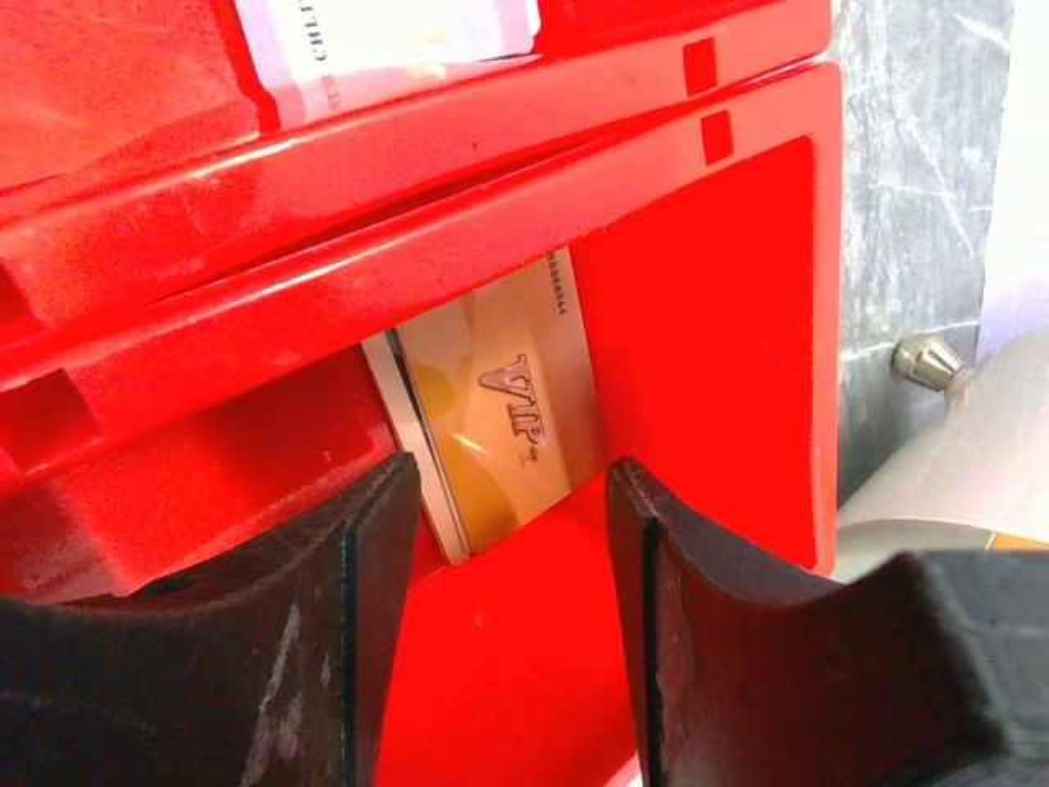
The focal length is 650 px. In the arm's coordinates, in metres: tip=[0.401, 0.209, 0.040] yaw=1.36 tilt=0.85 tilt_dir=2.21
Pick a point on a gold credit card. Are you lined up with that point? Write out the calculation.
Gold credit card: at (508, 402)
Spot straight below the gripper: (467, 431)
Offset right in the picture: about 0.012 m
Offset up in the picture: about 0.006 m
Picture right, in the arm's axes = (cos(yaw), sin(yaw)) = (cos(1.36), sin(1.36)) = (0.209, 0.978)
Picture up, in the arm's axes = (-sin(yaw), cos(yaw)) = (-0.978, 0.209)
Move = offset right * picture right + offset up * picture up = 0.012 * (0.209, 0.978) + 0.006 * (-0.978, 0.209) = (-0.003, 0.013) m
New position = tip + move = (0.401, 0.209) + (-0.003, 0.013) = (0.398, 0.222) m
Length of the move = sqrt((-0.003)^2 + 0.013^2) = 0.013 m
Lined up (within 0.02 m)? 0.013 < 0.02, so yes
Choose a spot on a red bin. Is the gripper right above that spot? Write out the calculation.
Red bin: at (722, 328)
Spot straight below the gripper: (467, 431)
Offset right in the picture: about 0.038 m
Offset up in the picture: about 0.031 m
Picture right, in the arm's axes = (cos(yaw), sin(yaw)) = (cos(1.36), sin(1.36)) = (0.209, 0.978)
Picture up, in the arm's axes = (-sin(yaw), cos(yaw)) = (-0.978, 0.209)
Move = offset right * picture right + offset up * picture up = 0.038 * (0.209, 0.978) + 0.031 * (-0.978, 0.209) = (-0.022, 0.044) m
New position = tip + move = (0.401, 0.209) + (-0.022, 0.044) = (0.379, 0.253) m
Length of the move = sqrt((-0.022)^2 + 0.044^2) = 0.049 m
Lined up (within 0.02 m)? 0.049 >= 0.02, so no
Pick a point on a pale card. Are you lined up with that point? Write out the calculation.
Pale card: at (385, 41)
Spot straight below the gripper: (467, 431)
Offset right in the picture: about -0.024 m
Offset up in the picture: about 0.087 m
Picture right, in the arm's axes = (cos(yaw), sin(yaw)) = (cos(1.36), sin(1.36)) = (0.209, 0.978)
Picture up, in the arm's axes = (-sin(yaw), cos(yaw)) = (-0.978, 0.209)
Move = offset right * picture right + offset up * picture up = -0.024 * (0.209, 0.978) + 0.087 * (-0.978, 0.209) = (-0.090, -0.005) m
New position = tip + move = (0.401, 0.209) + (-0.090, -0.005) = (0.311, 0.204) m
Length of the move = sqrt((-0.090)^2 + (-0.005)^2) = 0.090 m
Lined up (within 0.02 m)? 0.090 >= 0.02, so no
